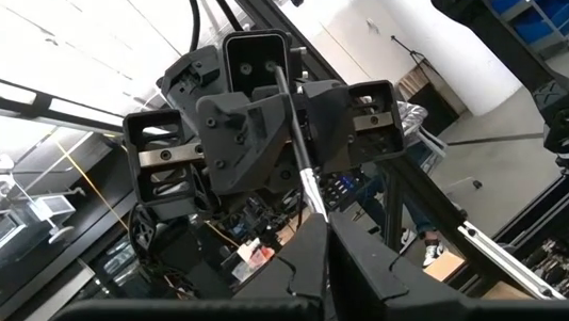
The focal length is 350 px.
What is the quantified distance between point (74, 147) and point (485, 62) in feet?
16.226

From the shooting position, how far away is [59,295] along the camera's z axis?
13.849 feet

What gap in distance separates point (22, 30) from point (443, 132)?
15.719 ft

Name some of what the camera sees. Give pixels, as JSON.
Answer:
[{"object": "thin dark paintbrush", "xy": [298, 145]}]

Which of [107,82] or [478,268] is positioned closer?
[478,268]

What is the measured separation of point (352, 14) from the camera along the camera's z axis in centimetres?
469.9

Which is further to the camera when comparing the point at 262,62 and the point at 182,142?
the point at 262,62

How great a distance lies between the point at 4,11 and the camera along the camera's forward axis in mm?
2305

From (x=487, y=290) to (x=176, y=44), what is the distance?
4.101 meters

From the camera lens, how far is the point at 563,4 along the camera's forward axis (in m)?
3.662

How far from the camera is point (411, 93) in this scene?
15.512 feet

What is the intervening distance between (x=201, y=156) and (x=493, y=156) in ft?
12.177

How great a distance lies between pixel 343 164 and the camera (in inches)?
8.23

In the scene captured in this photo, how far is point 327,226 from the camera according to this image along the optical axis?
0.093 m

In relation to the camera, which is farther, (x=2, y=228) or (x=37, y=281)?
(x=37, y=281)

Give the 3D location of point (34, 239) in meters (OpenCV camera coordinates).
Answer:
(-2.991, 0.946, 4.188)

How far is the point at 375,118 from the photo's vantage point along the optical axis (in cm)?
24.7

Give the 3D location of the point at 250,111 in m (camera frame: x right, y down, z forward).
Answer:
(-0.017, -0.025, 0.179)
